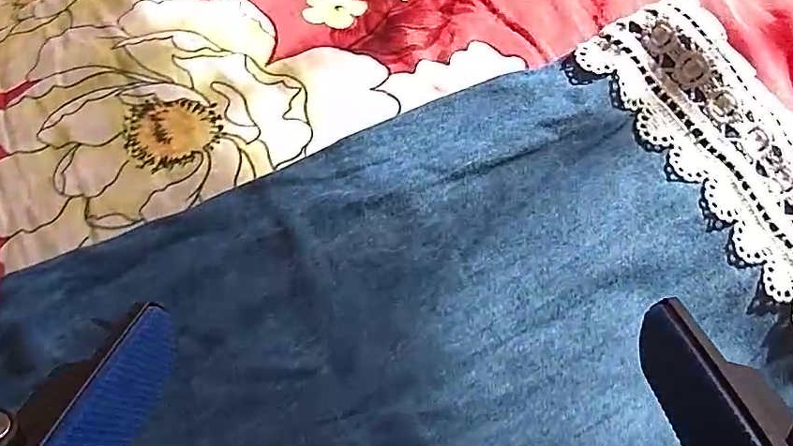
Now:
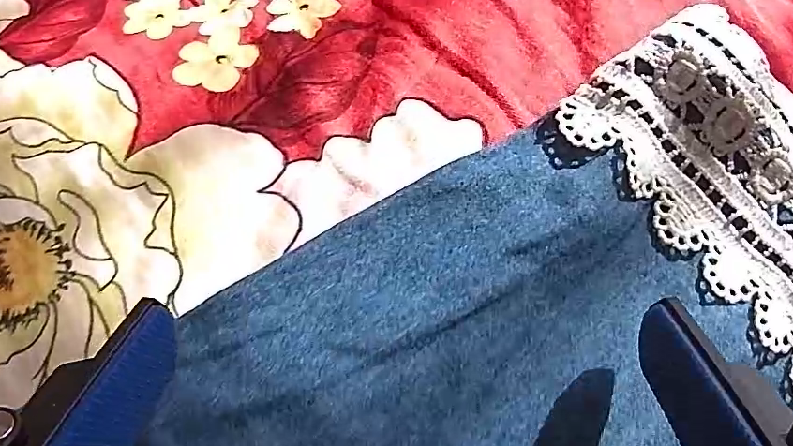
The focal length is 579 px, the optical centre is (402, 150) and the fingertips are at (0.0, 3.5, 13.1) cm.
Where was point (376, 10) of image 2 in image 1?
out of view
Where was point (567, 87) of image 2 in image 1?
[584, 40]
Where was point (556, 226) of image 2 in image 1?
[570, 113]
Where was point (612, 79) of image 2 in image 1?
[613, 33]
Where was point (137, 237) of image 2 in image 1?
[276, 113]
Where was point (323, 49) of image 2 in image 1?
[416, 7]
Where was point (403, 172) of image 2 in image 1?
[472, 79]
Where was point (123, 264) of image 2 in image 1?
[265, 129]
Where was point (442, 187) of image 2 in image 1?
[498, 87]
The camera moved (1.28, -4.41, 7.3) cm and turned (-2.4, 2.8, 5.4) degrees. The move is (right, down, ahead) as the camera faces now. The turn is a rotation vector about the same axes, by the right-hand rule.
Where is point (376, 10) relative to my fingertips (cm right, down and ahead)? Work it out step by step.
Same point in image 1: out of view, so can't triangulate
Depth by eye ≈ 19.8 cm
Right of the camera = (x − centre x) × depth / focal length = (376 − 402) × 19.8 / 579 = -0.9 cm
Down from the camera = (y − centre y) × depth / focal length = (10 − 150) × 19.8 / 579 = -4.8 cm
Offset = (right, down, depth) − fingertips = (-0.9, -4.8, 19.8) − (0.0, 3.5, 13.1) = (-0.9, -8.3, 6.7) cm
If I closed now, would that point be between the fingertips? no
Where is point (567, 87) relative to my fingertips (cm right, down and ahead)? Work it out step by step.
Same point in image 1: (584, 40)
Lens distortion: small
Without the rotation = (584, 40) rotated by (2.4, -2.8, -5.4) degrees = (543, 1)
Parallax in y = 1 − 87 = -86 px
Pixels from centre = 1 − 150 = -149 px
Depth = (focal length × move down − pixels from centre × move ahead) / parallax = (579 × (-4.41) − (-149) × 7.3) / (-86) = (-2553.39 − (-1087.7)) / (-86) = -1465.69 / (-86) = 17.0 cm
Right of the camera ≈ 5.0 cm
Down from the camera ≈ -1.9 cm
Offset = (right, down, depth) − fingertips = (5.0, -1.9, 17.0) − (0.0, 3.5, 13.1) = (5.0, -5.4, 3.9) cm
If I closed now, would that point be between the fingertips? no
